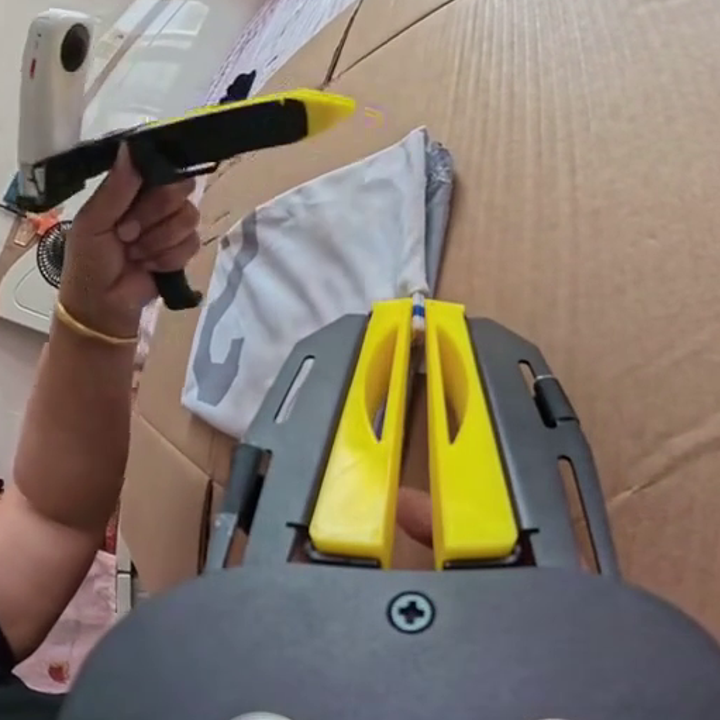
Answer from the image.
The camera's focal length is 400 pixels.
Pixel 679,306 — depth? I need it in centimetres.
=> 12.8 cm.
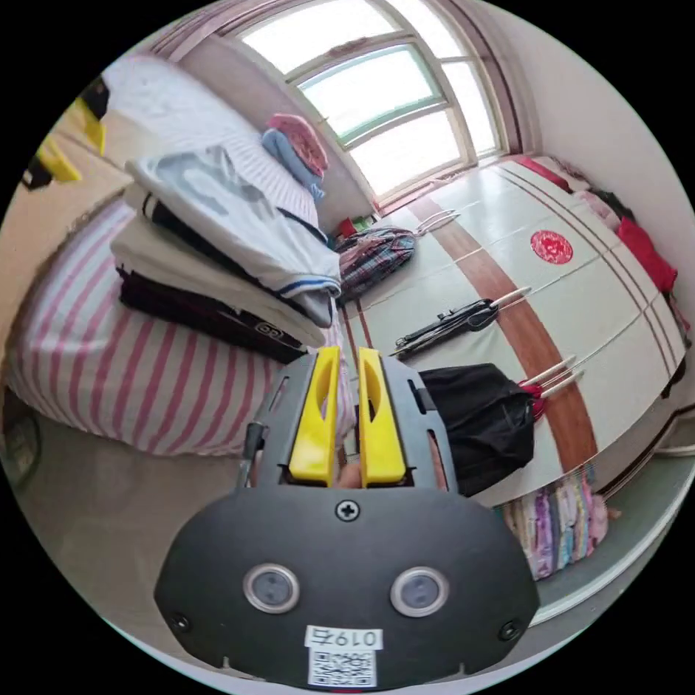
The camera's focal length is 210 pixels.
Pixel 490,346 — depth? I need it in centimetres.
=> 100.4 cm.
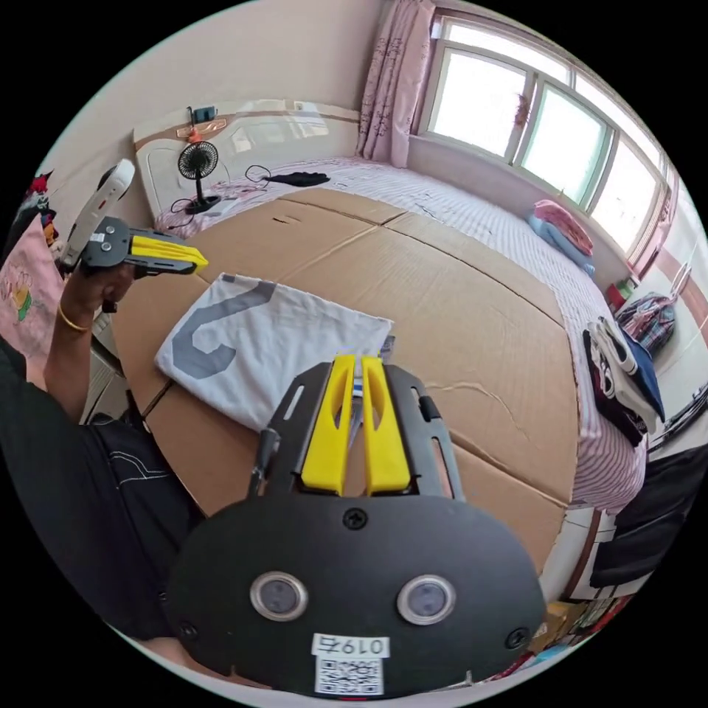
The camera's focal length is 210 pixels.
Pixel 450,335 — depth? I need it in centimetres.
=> 38.8 cm.
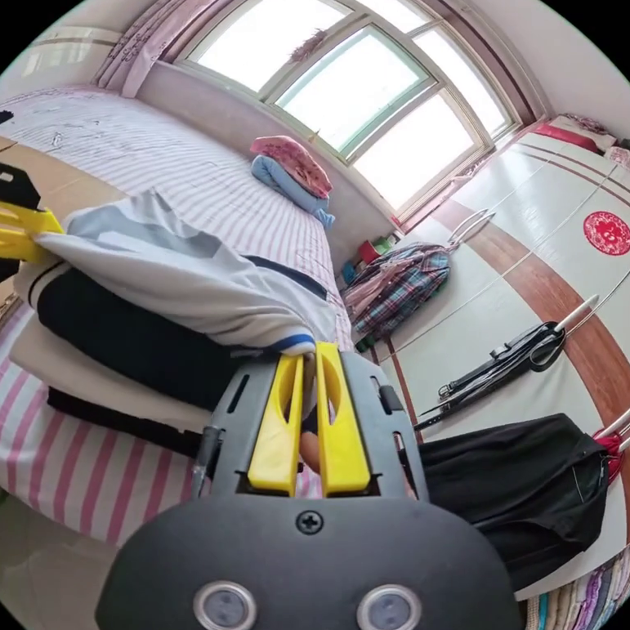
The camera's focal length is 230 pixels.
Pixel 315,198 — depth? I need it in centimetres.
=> 166.9 cm.
